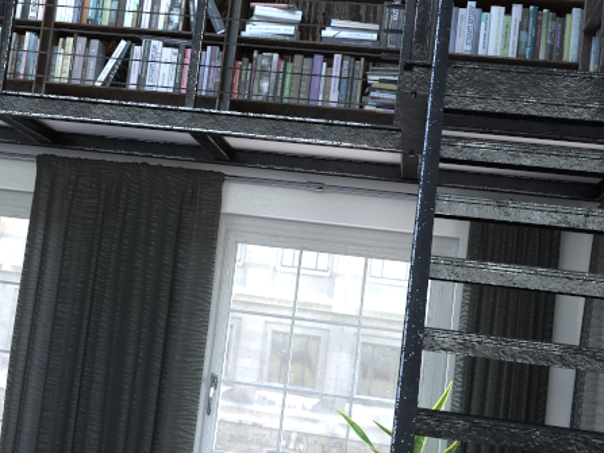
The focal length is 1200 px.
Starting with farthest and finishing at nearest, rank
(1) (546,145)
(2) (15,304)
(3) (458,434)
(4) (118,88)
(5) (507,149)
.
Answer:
(2) (15,304), (4) (118,88), (1) (546,145), (5) (507,149), (3) (458,434)

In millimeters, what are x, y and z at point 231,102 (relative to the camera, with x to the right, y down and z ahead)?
(-331, -584, 5605)

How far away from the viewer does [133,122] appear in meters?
4.89

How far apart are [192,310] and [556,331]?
5.46 ft

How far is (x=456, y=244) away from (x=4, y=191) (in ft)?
7.46

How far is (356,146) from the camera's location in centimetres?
481

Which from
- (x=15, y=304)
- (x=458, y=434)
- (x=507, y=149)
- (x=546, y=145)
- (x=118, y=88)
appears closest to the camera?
(x=458, y=434)

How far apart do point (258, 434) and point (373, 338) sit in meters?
0.72

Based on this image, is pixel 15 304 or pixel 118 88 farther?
pixel 15 304

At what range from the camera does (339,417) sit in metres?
5.79

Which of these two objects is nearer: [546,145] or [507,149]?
[507,149]

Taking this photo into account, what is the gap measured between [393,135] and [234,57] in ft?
3.58

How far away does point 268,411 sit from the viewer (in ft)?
19.1

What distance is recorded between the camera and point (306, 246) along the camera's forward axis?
585cm

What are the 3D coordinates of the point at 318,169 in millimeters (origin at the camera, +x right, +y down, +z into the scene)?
(74, -270, 5712)

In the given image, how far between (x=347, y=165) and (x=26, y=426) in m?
1.97

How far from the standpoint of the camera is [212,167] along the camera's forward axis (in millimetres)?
5813

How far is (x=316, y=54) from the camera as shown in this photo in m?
5.75

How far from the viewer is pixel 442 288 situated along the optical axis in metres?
5.79

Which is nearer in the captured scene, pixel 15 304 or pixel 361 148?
pixel 361 148

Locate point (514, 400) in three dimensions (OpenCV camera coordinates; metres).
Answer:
(0.94, 0.78, 5.51)

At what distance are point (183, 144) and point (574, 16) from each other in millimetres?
1890

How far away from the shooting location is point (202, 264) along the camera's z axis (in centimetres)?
566
